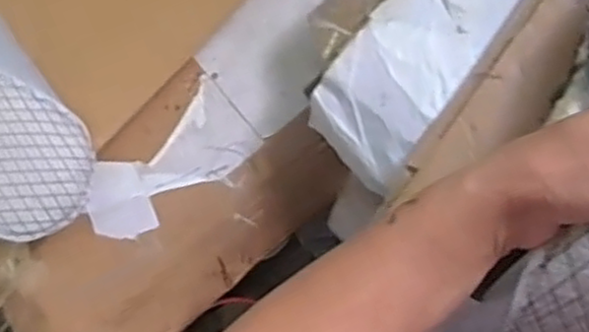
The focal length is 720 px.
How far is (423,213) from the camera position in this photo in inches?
14.00

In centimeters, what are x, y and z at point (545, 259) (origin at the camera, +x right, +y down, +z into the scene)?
(13.0, 4.9, 36.4)

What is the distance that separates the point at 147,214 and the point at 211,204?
0.226 feet

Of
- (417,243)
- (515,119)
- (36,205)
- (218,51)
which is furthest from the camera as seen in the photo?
(218,51)

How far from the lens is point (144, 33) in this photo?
0.827 m

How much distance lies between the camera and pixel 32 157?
29.07 inches

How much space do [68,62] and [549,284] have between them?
62.3 centimetres

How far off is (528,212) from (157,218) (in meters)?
0.522

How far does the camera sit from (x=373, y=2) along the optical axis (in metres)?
0.741

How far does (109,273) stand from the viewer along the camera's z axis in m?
0.792

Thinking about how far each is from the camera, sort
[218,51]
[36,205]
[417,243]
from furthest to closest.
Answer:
[218,51], [36,205], [417,243]

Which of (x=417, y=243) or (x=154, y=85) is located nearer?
(x=417, y=243)

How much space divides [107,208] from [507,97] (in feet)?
1.434

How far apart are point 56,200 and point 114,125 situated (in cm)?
11.5

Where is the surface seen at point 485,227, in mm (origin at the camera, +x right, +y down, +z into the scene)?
(95, 30, 351)

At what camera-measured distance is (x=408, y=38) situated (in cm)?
71.3

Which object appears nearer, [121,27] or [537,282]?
[537,282]

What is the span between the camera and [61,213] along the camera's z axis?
0.749 metres

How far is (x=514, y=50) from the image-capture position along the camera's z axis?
673mm

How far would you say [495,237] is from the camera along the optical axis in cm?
35.4

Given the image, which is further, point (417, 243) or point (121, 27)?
point (121, 27)

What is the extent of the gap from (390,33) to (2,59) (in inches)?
15.62

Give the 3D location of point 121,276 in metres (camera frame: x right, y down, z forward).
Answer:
(-0.184, 0.118, 0.791)
